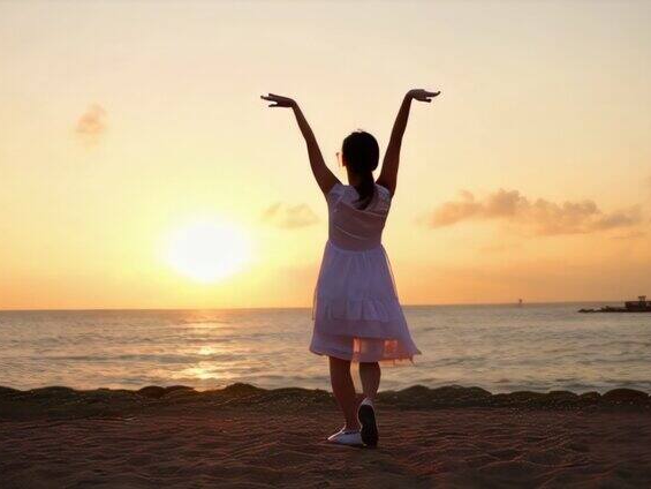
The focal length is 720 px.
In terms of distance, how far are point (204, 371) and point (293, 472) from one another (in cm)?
2241

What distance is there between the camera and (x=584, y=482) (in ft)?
13.4

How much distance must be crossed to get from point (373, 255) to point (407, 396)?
337 centimetres

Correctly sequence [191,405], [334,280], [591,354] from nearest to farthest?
[334,280]
[191,405]
[591,354]

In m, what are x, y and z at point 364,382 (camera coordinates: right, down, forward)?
(0.28, 0.99, 5.18)

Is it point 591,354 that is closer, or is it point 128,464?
point 128,464

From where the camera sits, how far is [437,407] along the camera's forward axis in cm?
765

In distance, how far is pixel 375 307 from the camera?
5051mm

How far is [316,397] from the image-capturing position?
8.17m

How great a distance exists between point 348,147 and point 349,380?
1.67 metres

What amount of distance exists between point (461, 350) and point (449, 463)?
98.5ft

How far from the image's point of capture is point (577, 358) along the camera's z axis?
25844 millimetres

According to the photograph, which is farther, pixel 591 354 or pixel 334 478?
pixel 591 354

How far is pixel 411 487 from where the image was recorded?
406 centimetres

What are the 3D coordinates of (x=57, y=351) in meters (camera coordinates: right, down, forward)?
(-13.72, 5.45, 36.95)

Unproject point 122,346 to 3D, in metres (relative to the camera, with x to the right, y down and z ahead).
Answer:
(-12.25, 6.16, 43.62)

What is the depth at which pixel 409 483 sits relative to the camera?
413cm

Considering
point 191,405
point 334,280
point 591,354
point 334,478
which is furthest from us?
point 591,354

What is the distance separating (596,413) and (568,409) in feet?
1.08

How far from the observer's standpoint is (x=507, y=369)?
2228cm

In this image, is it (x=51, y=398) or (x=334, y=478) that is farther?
(x=51, y=398)

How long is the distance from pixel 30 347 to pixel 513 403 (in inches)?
1479

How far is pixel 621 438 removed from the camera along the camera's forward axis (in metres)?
5.44
